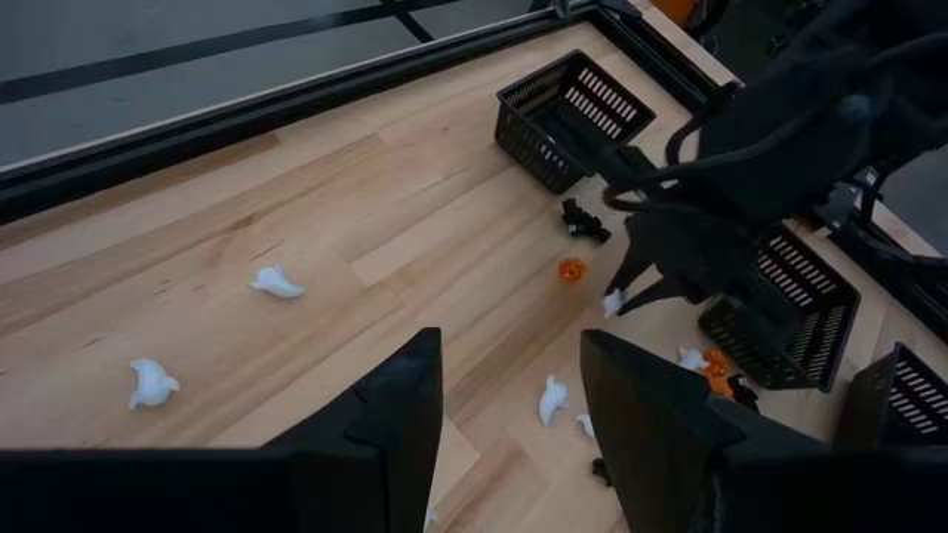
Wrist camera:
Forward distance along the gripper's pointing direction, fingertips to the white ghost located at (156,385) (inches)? Around 5.1 in.
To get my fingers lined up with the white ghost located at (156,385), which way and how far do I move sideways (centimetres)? 18.8 cm to the left.
